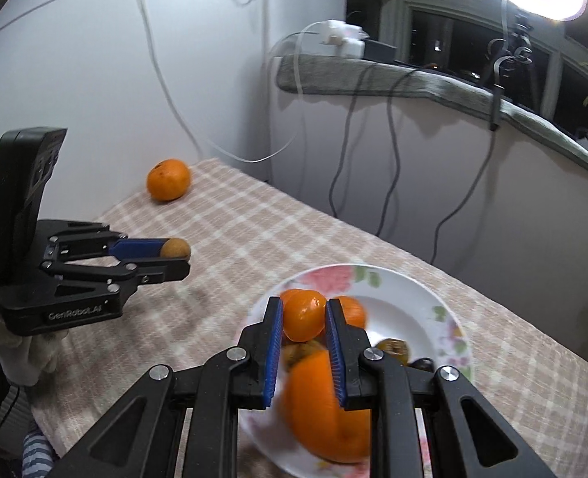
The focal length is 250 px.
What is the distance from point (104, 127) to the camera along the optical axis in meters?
0.281

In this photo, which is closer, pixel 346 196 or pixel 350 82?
pixel 350 82

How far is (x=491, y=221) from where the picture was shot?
1.035 feet

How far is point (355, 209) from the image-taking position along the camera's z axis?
50.9 cm

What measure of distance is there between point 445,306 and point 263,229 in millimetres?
210

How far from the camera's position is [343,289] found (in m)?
0.208

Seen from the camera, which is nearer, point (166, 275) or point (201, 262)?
point (166, 275)

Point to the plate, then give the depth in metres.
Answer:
(406, 286), 0.197 metres

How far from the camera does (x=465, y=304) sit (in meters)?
0.213

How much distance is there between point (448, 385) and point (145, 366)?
214 millimetres

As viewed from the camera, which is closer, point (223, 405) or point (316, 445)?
point (223, 405)

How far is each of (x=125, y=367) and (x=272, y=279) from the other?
0.167m

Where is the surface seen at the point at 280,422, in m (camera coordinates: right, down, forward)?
(-0.009, 0.116, 0.129)

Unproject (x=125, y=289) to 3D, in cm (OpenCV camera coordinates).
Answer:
(-9.9, 2.9, 12.3)

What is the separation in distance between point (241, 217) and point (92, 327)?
22.6cm

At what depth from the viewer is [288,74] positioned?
1.375ft

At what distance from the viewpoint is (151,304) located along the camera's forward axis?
21.7 centimetres

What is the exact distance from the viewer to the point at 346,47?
333 millimetres

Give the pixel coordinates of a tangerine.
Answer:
(304, 316)
